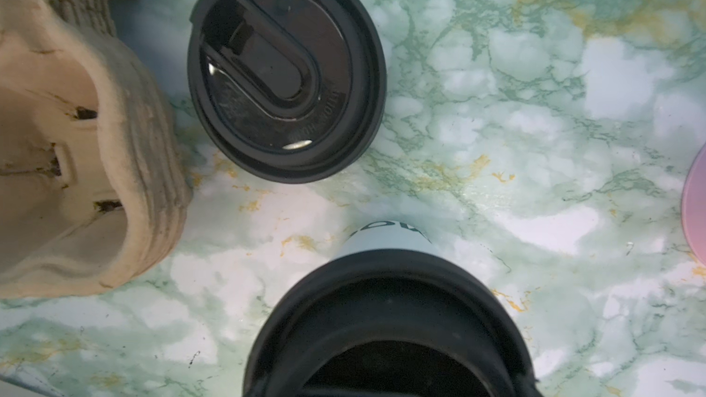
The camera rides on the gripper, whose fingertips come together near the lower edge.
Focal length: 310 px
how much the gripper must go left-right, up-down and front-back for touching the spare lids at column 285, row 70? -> It's 0.040 m to the left, 0.079 m up and 0.077 m forward.
